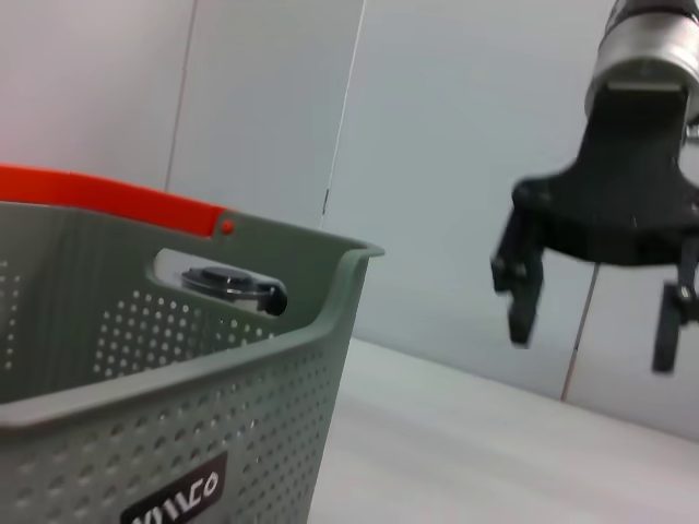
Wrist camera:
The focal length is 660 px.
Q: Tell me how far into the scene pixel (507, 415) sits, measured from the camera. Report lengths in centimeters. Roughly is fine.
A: That's 74 centimeters.
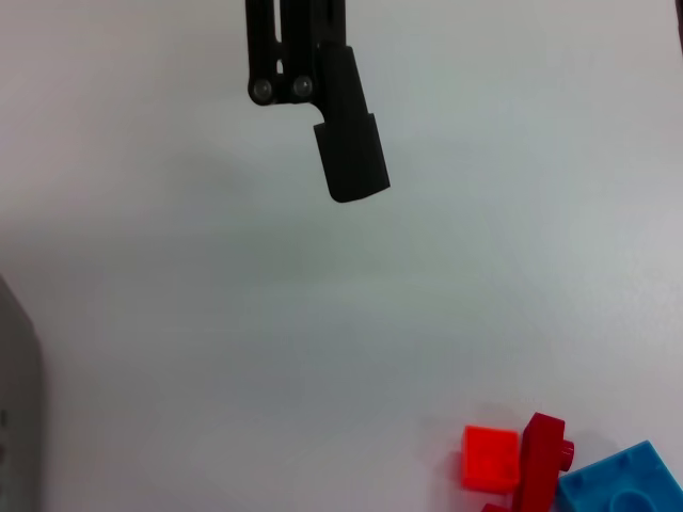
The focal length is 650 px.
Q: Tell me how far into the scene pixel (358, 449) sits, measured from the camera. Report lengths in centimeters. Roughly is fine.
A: That's 21 centimeters.
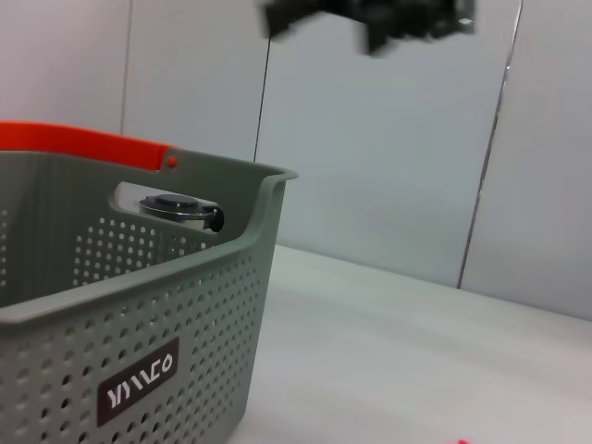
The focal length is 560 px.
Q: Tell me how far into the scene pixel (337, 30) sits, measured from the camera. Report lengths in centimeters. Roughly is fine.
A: That's 91 centimeters.
